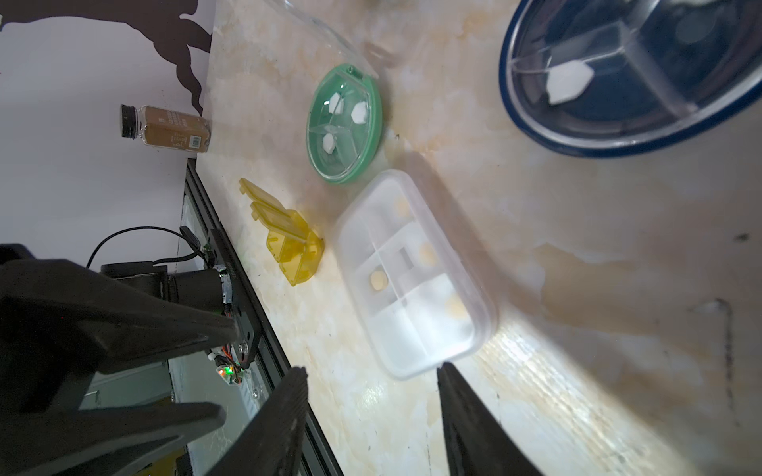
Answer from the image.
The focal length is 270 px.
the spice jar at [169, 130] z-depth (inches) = 15.6
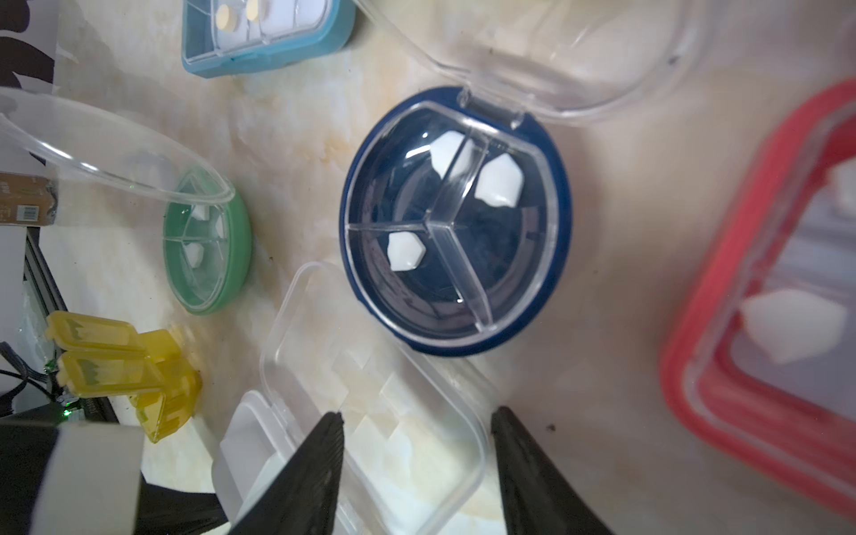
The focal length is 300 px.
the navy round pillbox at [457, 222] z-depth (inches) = 3.8
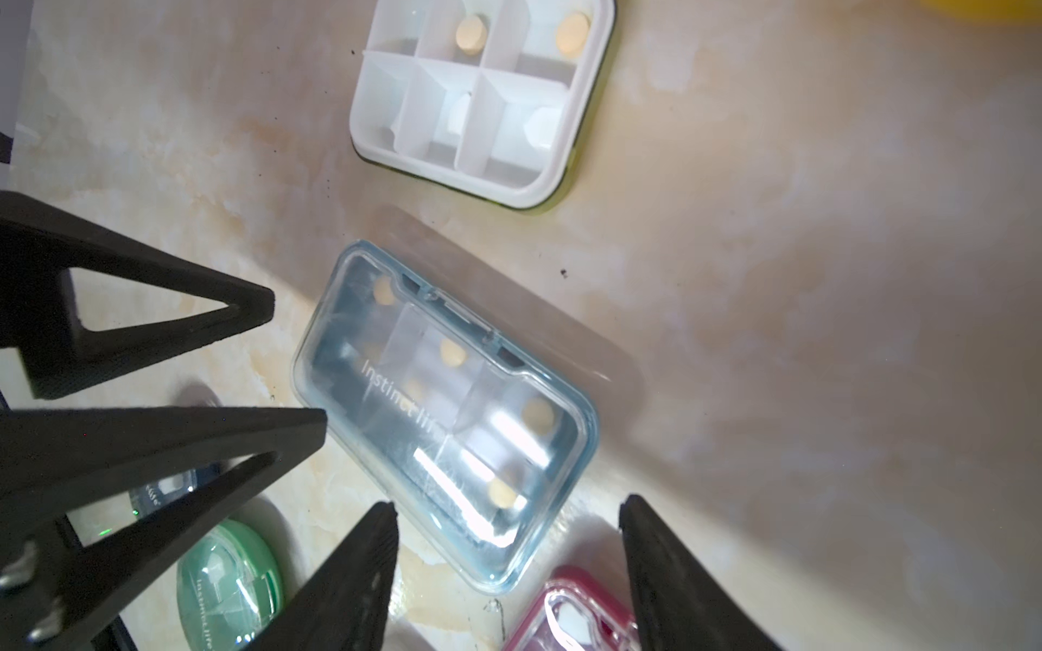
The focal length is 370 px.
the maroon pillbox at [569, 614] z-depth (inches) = 4.4
